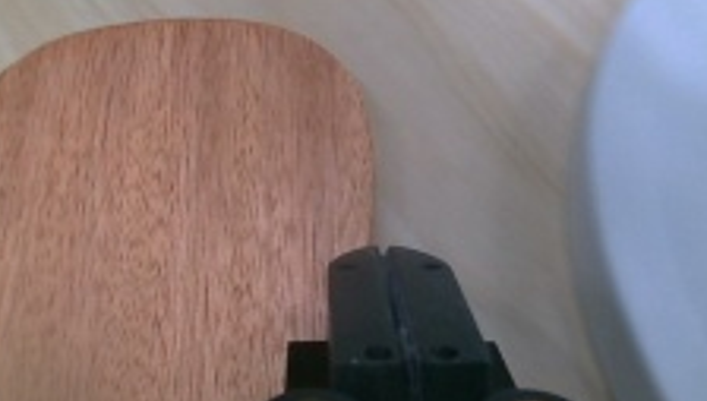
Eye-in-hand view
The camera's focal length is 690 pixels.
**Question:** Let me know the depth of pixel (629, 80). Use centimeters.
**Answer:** Maybe 13.7 centimeters.

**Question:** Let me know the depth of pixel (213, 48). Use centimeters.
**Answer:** Maybe 13.0 centimeters.

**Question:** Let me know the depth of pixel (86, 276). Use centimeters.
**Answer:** Maybe 9.4 centimeters.

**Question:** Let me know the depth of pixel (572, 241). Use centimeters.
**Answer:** Maybe 12.6 centimeters.

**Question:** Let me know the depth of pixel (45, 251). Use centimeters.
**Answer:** Maybe 9.6 centimeters.

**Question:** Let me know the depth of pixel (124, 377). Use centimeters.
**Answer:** Maybe 8.7 centimeters.

